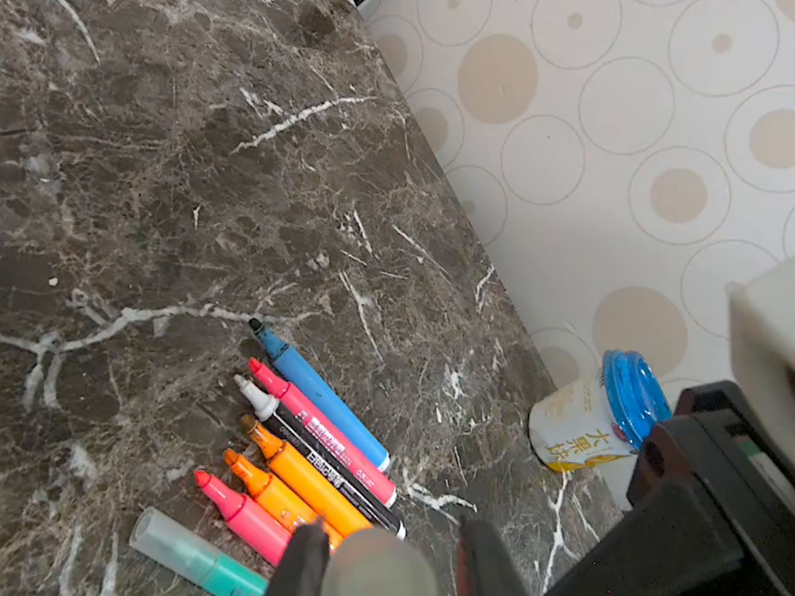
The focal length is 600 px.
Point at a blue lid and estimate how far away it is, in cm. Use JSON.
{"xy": [635, 394], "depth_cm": 53.2}
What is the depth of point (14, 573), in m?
0.21
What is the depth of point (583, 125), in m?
0.72
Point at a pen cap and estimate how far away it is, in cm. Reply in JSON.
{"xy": [162, 539], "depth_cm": 24.8}
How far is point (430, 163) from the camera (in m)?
0.71
